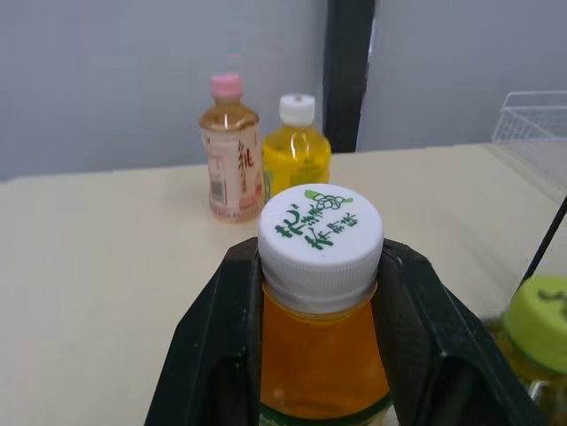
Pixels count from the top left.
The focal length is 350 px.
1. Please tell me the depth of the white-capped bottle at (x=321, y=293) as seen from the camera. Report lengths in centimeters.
7.7 cm
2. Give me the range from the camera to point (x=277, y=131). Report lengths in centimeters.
29.7 cm
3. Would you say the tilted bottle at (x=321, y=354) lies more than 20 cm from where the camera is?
no
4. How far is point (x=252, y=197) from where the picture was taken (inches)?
15.1 in
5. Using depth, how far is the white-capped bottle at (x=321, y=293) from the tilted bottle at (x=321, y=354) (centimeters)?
2.0 cm
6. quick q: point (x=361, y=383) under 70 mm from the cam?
no
